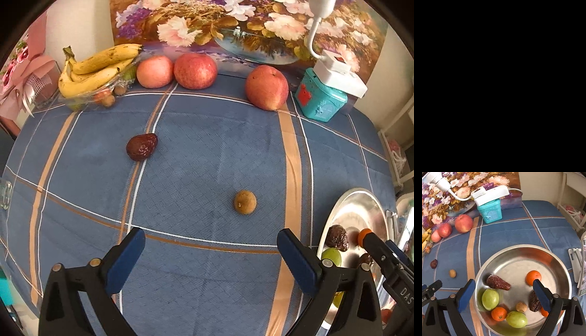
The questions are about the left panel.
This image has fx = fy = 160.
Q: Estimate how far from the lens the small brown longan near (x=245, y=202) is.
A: 168 millimetres
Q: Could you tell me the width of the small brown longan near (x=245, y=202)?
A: 26 millimetres
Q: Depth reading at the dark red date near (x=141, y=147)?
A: 185 millimetres
